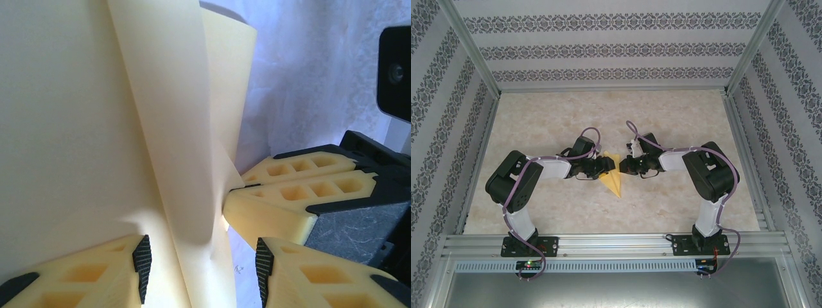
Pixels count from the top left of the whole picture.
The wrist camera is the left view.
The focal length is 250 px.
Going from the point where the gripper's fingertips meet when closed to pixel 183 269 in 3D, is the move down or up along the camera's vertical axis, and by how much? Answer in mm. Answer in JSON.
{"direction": "down", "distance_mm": 18}

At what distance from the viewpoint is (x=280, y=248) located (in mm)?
79

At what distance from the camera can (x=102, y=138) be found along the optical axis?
7.4cm

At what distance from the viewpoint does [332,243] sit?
3.86 inches

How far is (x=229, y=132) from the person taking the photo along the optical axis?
0.12 m

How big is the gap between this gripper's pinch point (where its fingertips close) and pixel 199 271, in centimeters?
3.5

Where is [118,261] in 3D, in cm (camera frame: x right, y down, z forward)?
(-2.3, 2.9, 7.0)

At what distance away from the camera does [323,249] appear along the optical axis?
0.325 feet

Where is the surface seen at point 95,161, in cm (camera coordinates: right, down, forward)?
(-3.1, 0.2, 7.4)

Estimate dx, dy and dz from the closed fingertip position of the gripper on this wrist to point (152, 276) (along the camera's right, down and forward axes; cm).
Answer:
(-2.1, 1.6, 1.1)

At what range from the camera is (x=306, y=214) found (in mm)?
93

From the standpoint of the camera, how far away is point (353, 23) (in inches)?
7.89

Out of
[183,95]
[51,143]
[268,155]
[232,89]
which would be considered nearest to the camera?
[51,143]

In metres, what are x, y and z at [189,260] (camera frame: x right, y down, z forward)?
(-0.005, 0.048, 0.116)

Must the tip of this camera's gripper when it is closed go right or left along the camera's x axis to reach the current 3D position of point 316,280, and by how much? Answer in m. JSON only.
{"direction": "right", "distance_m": 0.032}

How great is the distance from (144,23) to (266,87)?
3.04 inches

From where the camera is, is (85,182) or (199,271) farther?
(199,271)

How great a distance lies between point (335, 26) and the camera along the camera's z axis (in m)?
0.18

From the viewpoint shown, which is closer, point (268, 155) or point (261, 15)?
point (261, 15)

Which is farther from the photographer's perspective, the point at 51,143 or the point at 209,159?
the point at 209,159

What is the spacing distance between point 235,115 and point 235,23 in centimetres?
3.8

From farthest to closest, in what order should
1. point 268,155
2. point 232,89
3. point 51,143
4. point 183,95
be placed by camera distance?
point 268,155, point 232,89, point 183,95, point 51,143

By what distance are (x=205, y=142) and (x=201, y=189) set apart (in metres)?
0.02

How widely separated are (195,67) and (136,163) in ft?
0.13

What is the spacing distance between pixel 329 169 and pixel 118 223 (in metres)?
0.10

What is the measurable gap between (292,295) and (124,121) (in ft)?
0.22

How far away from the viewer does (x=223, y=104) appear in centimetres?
10.9
